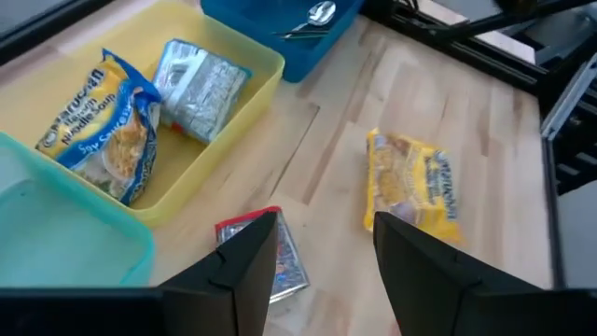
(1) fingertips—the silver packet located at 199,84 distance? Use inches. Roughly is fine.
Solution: 11
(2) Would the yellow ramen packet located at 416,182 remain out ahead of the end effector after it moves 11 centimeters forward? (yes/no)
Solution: Yes
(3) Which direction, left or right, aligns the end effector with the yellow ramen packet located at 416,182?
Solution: right
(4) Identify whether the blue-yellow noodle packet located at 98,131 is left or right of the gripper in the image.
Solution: left
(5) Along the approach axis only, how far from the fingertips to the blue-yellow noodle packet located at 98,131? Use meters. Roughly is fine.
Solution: 0.19
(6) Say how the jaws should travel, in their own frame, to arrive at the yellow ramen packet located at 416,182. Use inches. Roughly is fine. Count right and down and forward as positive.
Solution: [5, 3, 9]
